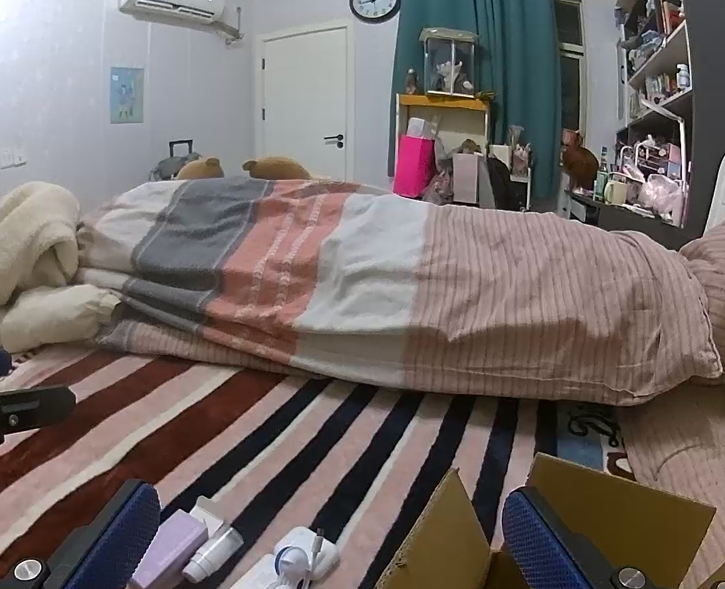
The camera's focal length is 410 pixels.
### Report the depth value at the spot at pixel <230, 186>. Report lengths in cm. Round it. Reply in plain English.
Along the camera's viewing axis, the spot at pixel <230, 186> is 77 cm out.

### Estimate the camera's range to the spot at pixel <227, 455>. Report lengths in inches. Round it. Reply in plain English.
The z-distance from the camera to the spot at pixel <227, 455> is 17 in.

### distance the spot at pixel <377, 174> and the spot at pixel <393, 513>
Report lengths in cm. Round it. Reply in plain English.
The real-world distance between the spot at pixel <377, 174> and the spot at pixel <393, 513> is approximately 295 cm.

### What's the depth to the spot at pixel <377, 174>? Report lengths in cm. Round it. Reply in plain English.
The distance between the lens and the spot at pixel <377, 174> is 308 cm.

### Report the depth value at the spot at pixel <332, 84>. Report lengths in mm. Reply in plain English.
The spot at pixel <332, 84> lies at roughly 2998 mm from the camera.

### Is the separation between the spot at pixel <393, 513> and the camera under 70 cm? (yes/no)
Yes

